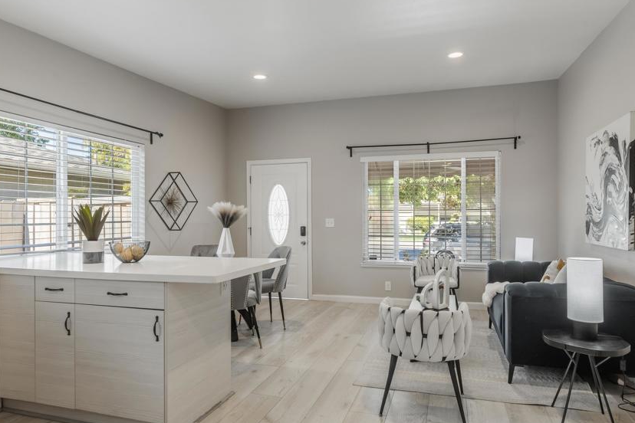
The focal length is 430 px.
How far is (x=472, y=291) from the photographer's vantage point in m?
5.40

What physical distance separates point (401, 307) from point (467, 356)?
146 cm

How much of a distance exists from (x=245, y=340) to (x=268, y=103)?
3.50 metres

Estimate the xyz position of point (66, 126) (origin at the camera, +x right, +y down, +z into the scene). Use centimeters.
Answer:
(-229, -77, 401)

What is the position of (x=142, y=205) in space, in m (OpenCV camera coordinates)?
(-1.96, -0.06, 4.87)

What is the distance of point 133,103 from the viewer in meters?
4.79

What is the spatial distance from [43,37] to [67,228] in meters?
1.69

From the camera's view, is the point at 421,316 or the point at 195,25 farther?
the point at 195,25

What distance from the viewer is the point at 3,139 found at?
3536mm

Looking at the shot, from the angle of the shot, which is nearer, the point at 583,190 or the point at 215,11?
the point at 215,11

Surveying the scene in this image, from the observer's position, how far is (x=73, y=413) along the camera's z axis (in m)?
2.45

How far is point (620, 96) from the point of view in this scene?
3.36m

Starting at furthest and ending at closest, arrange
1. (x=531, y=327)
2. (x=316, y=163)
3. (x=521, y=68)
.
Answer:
1. (x=316, y=163)
2. (x=521, y=68)
3. (x=531, y=327)

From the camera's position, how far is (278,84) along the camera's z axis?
531 centimetres

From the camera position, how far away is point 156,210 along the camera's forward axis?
505 cm

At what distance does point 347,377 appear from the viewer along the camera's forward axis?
10.4ft

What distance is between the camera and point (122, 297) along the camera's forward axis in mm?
2304

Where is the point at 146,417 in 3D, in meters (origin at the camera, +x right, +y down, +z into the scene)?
(-0.90, 1.08, 2.25)

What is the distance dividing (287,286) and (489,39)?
402 cm

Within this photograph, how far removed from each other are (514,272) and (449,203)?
1364mm

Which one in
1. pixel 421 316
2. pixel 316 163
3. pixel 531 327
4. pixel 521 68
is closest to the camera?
pixel 421 316

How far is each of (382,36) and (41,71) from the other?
2.97 m

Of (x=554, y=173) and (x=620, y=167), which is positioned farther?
(x=554, y=173)
